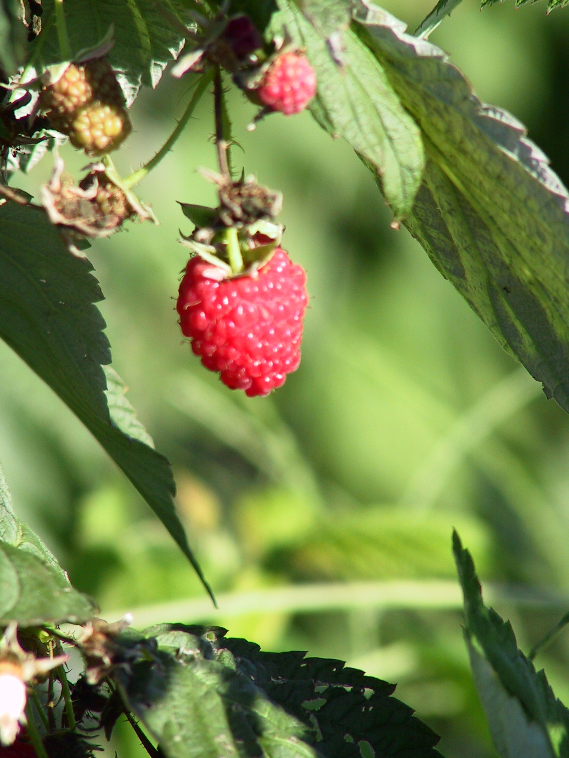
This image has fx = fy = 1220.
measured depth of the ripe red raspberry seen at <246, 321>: 17.8 cm.
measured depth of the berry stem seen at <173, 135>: 16.2 cm.
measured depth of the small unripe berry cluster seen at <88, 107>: 15.6 cm.
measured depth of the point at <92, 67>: 15.8 cm.
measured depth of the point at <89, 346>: 16.4 cm.
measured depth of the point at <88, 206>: 15.7 cm.
